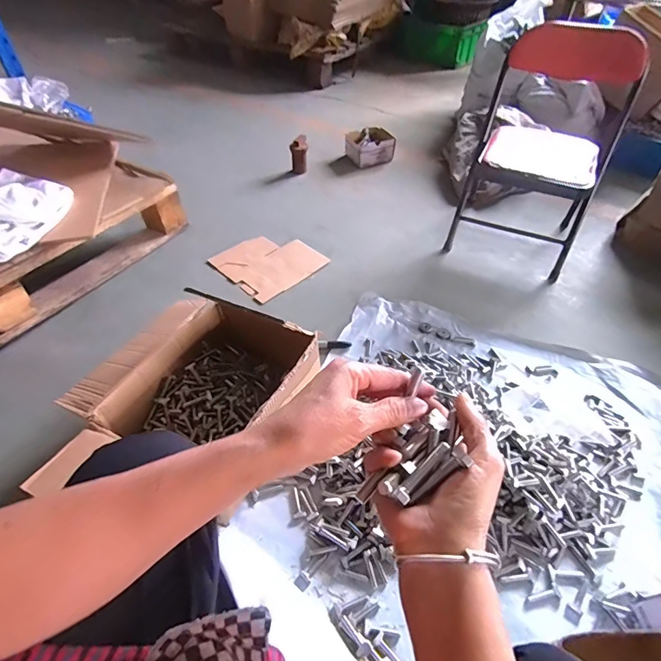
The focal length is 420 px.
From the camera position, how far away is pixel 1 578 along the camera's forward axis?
8.60 inches

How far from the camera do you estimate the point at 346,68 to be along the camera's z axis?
247.6 centimetres

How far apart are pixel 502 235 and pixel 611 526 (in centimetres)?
89.4

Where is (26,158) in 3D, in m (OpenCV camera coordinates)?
(-0.925, -0.523, 1.268)

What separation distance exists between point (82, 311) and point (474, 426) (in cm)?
109.0

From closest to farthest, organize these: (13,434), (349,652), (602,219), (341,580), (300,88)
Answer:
(349,652)
(341,580)
(13,434)
(602,219)
(300,88)

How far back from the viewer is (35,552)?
0.734 ft

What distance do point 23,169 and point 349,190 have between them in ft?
3.406

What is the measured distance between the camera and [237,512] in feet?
2.399

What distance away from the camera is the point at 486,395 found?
88.6 centimetres

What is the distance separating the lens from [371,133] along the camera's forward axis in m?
1.756

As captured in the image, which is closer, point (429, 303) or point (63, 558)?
point (63, 558)

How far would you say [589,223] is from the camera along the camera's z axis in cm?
135.5

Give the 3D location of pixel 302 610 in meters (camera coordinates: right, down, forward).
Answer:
(-0.041, 0.414, 0.616)

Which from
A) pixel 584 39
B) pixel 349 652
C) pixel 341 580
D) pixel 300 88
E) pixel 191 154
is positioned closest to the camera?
pixel 349 652

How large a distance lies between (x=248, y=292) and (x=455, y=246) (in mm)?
638

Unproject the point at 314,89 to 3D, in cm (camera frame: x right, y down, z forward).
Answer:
(-8.7, -131.1, 225.8)

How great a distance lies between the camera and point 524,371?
3.098ft

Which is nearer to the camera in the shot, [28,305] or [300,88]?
[28,305]

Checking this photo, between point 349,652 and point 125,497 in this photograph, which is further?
point 349,652

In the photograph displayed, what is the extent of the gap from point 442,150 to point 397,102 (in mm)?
613

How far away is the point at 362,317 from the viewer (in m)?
1.064

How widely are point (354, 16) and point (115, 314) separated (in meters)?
2.219
